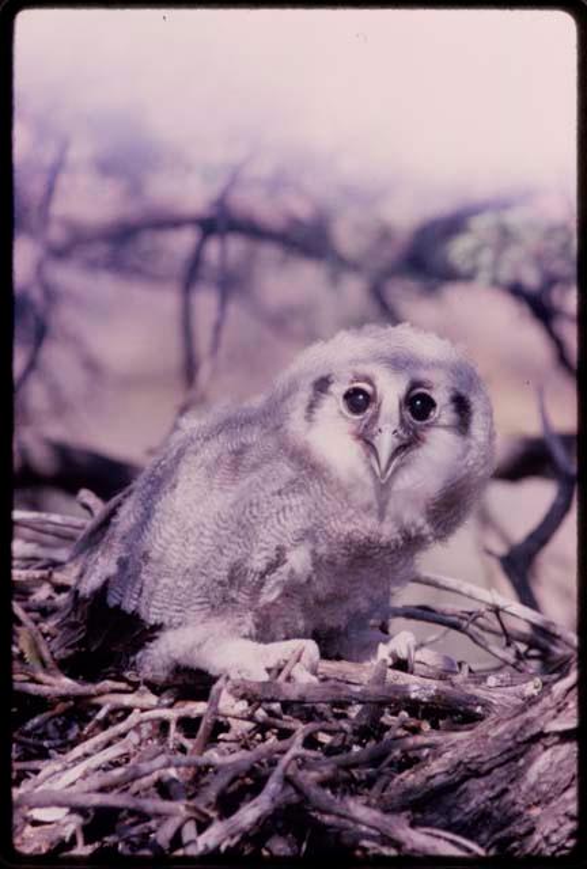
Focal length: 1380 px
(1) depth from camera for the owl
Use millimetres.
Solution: The owl has a depth from the camera of 1038 millimetres.
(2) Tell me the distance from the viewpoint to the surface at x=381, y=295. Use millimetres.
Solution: Measured from the camera, the surface at x=381, y=295 is 1145 millimetres away.
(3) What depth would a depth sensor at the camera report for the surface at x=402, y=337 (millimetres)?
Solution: The photo places the surface at x=402, y=337 at a depth of 1040 millimetres.
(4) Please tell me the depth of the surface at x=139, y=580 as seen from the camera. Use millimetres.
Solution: Measured from the camera, the surface at x=139, y=580 is 1091 millimetres away.
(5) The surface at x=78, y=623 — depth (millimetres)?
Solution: The distance between the lens and the surface at x=78, y=623 is 1124 millimetres.
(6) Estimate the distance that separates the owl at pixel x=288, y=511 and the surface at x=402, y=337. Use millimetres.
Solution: The actual distance between the owl at pixel x=288, y=511 and the surface at x=402, y=337 is close to 157 millimetres.
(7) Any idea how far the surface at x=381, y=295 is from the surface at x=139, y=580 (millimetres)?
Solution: A straight line from the surface at x=381, y=295 to the surface at x=139, y=580 would be 308 millimetres long.
